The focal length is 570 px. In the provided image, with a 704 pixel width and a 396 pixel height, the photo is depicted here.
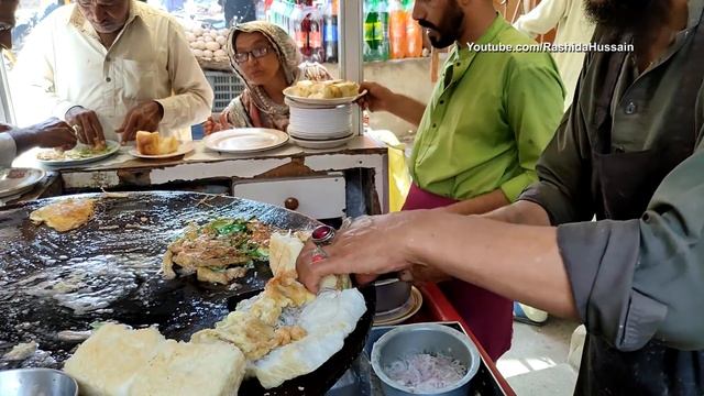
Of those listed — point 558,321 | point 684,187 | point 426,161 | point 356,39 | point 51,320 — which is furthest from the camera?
point 558,321

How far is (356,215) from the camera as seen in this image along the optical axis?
279 centimetres

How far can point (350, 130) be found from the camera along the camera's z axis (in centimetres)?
271

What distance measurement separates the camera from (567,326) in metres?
3.69

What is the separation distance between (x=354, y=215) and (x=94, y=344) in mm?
1791

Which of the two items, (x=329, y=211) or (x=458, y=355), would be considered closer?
(x=458, y=355)

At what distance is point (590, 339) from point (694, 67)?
2.41 ft

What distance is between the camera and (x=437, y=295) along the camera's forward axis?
5.97 feet

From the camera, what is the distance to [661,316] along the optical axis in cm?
86

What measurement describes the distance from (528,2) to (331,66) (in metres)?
1.91

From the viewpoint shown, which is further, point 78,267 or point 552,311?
point 78,267

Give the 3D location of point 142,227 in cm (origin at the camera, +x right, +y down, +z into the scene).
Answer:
(-63, 9, 172)

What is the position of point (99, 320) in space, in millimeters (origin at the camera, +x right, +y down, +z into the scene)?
(-564, 274, 1271)

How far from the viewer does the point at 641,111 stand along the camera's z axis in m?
1.25

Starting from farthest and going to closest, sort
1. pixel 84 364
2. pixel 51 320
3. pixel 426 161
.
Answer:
pixel 426 161 → pixel 51 320 → pixel 84 364

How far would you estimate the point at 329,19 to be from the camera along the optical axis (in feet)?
12.2

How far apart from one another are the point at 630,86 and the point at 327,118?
1524mm

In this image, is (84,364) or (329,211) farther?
(329,211)

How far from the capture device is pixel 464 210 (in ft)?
6.70

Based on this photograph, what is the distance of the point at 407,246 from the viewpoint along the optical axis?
3.36ft

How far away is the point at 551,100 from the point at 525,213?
0.71 metres

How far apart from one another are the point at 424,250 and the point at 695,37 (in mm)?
711

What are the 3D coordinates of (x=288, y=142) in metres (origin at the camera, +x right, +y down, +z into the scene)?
(-0.30, -0.27, 2.74)
